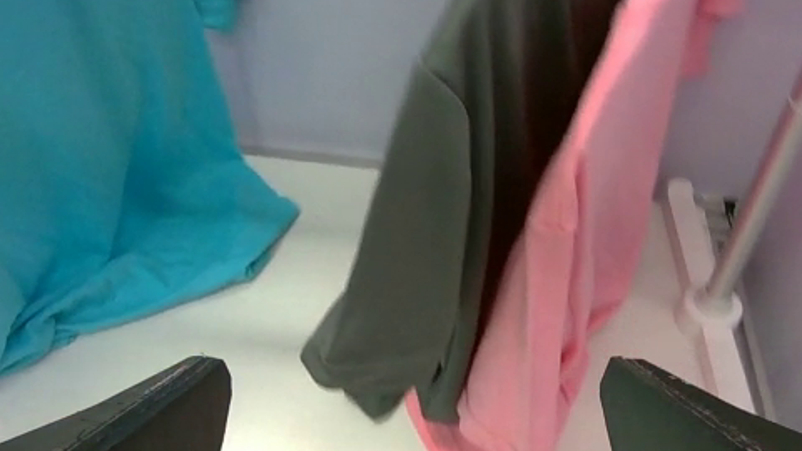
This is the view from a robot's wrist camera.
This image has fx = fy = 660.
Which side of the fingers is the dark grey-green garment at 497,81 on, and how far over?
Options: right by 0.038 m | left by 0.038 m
right by 0.038 m
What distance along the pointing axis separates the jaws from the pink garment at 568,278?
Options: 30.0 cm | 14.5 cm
14.5 cm
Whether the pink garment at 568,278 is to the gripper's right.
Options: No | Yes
Yes
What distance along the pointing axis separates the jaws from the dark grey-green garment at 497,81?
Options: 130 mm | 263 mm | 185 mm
185 mm
